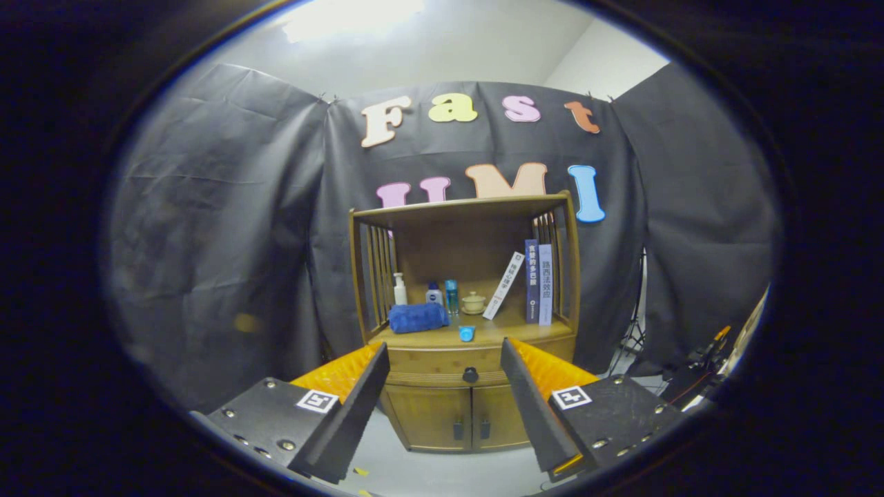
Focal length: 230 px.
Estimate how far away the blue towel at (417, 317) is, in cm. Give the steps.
Real span ≈ 17.5 cm
Edge pixels: (389, 319), (448, 316)
Span in the image = sqrt((448 - 389)^2 + (319 - 316)^2) = 59 px
Distance = focal length * real span / span in the image = 230 * 17.5 / 59 = 68.2 cm
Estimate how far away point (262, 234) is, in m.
0.595
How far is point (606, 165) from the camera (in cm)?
84.9
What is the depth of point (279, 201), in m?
0.671
